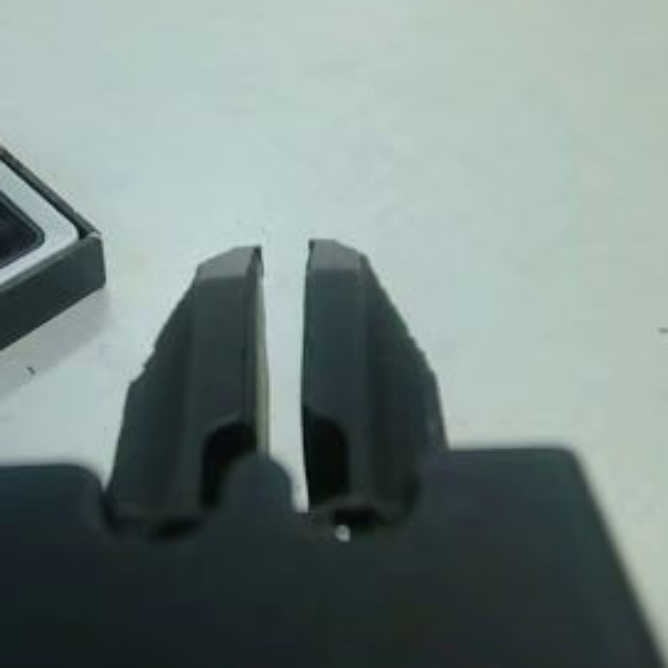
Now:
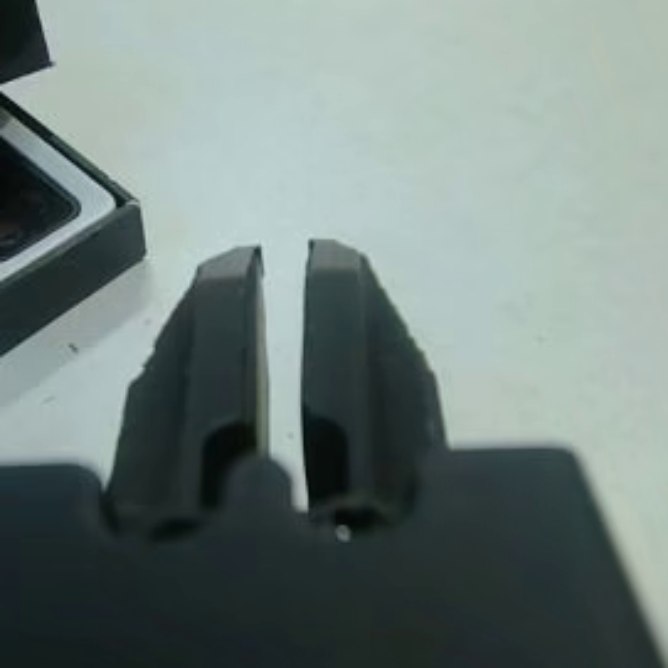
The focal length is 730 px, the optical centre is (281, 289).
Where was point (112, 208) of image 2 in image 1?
[74, 238]
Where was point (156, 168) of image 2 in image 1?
[119, 198]
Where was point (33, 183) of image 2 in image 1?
[0, 212]
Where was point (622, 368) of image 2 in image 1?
[545, 405]
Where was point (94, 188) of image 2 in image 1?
[59, 219]
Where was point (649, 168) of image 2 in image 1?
[584, 216]
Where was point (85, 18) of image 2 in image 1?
[59, 47]
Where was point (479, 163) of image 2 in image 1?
[426, 205]
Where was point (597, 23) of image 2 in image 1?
[547, 74]
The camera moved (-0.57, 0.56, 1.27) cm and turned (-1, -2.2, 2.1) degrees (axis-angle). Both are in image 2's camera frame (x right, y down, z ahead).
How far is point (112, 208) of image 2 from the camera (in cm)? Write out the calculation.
Same point in image 1: (74, 238)
Lens distortion: small
With the camera's turn undone = (74, 238) rotated by (1, 2.2, -2.1) degrees = (102, 233)
Shift in y = 233 − 208 = 25 px
Pixels from centre = 233 − 289 = -56 px
Depth = (focal length × move down − pixels from centre × move ahead) ÷ shift = (730 × 0.56 − (-56) × 1.27) ÷ 25 = (408.8 − (-71.12)) ÷ 25 = 479.92 ÷ 25 = 19.2 cm
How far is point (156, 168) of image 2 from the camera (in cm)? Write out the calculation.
Same point in image 1: (119, 198)
Lens distortion: small
With the camera's turn undone = (119, 198) rotated by (1, 2.2, -2.1) degrees = (144, 191)
Shift in y = 191 − 168 = 23 px
Pixels from centre = 191 − 289 = -98 px
Depth = (focal length × move down − pixels from centre × move ahead) ÷ shift = (730 × 0.56 − (-98) × 1.27) ÷ 23 = (408.8 − (-124.46)) ÷ 23 = 533.26 ÷ 23 = 23.2 cm
